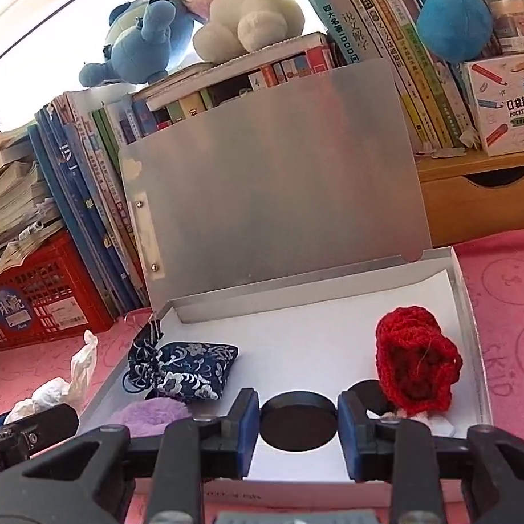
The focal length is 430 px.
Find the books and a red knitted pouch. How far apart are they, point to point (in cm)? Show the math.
Books: pixel (416, 78), depth ≈ 40.0 cm
Red knitted pouch: pixel (416, 369), depth ≈ 23.7 cm
Gap across the image ≈ 28.3 cm
Depth gap = 40.0 − 23.7 = 16.3 cm
Total distance = √(gap across the image² + depth gap²) = √(28.3² + 16.3²) = 32.7 cm
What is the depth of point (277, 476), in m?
0.25
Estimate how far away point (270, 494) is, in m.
0.22
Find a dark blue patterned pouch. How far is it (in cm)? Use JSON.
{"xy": [182, 366], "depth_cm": 32.3}
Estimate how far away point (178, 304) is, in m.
0.45
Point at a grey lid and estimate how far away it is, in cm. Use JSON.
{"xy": [273, 175], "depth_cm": 40.7}
